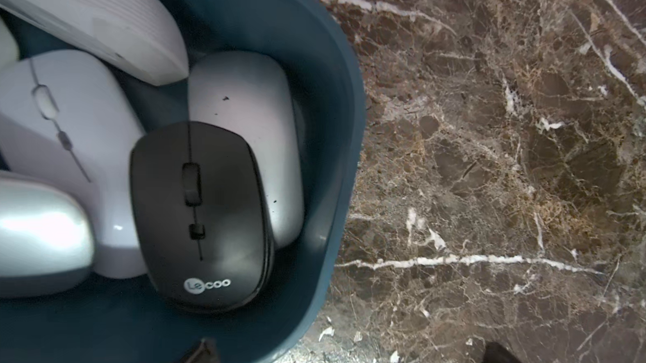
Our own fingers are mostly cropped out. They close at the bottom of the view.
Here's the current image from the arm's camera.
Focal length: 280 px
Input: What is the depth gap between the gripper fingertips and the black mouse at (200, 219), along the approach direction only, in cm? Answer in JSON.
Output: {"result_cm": 4}
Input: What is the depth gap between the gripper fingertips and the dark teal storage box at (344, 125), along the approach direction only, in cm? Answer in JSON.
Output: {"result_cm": 8}
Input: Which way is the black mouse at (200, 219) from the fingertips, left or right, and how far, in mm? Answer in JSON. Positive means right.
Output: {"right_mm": -65}
